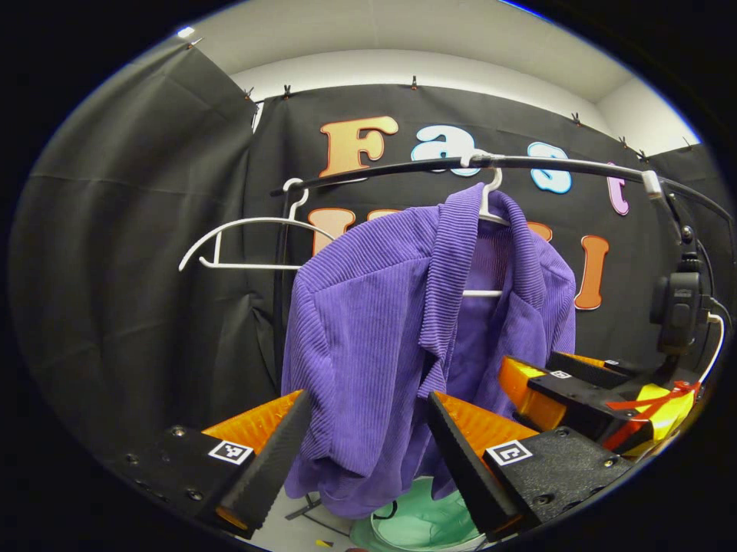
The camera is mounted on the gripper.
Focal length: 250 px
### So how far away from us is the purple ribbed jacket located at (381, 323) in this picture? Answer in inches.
8.0in.

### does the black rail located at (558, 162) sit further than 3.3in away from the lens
Yep.

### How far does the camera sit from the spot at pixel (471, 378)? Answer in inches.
10.4in.

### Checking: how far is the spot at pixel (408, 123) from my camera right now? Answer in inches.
27.3in.

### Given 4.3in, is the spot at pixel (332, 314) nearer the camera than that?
Nope.

